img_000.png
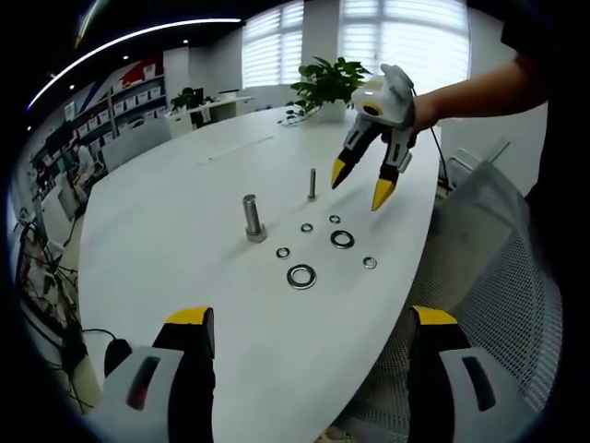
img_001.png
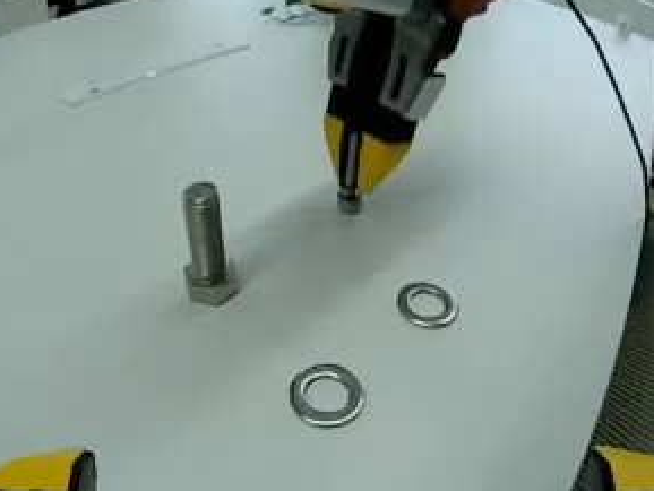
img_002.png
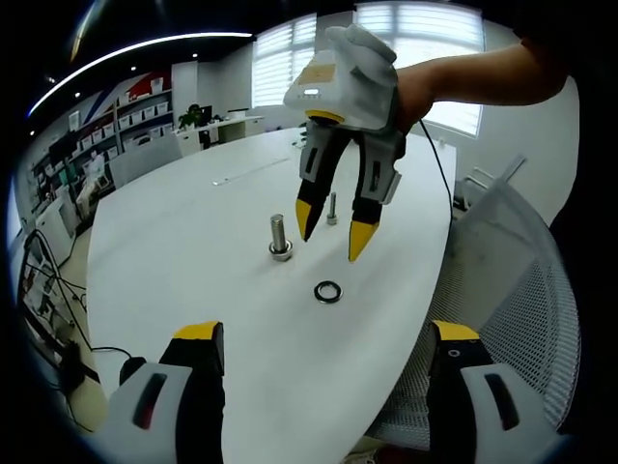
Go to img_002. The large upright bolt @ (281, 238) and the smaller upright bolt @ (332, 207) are 127 millimetres apart.
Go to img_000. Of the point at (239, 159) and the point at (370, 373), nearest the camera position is the point at (370, 373).
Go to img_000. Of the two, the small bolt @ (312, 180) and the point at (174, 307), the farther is the small bolt @ (312, 180).
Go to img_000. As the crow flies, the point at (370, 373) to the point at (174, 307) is 232 millimetres.
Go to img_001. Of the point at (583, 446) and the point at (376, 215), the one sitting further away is the point at (376, 215).
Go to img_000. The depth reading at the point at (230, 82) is 3419 millimetres.
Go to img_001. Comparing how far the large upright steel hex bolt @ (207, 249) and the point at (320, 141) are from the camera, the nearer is the large upright steel hex bolt @ (207, 249).
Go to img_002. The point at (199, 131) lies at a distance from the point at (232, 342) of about 3019 millimetres.
